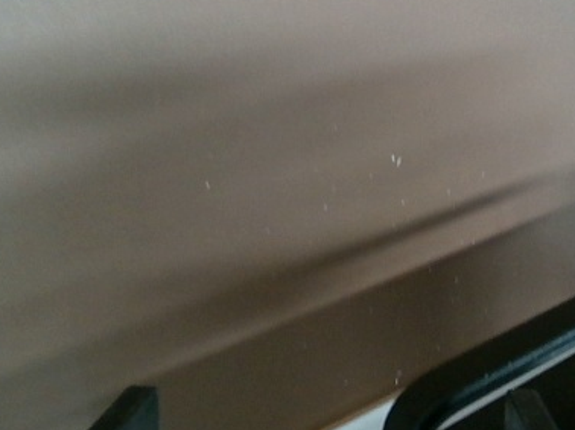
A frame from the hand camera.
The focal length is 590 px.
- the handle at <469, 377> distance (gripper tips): 5.1 cm.
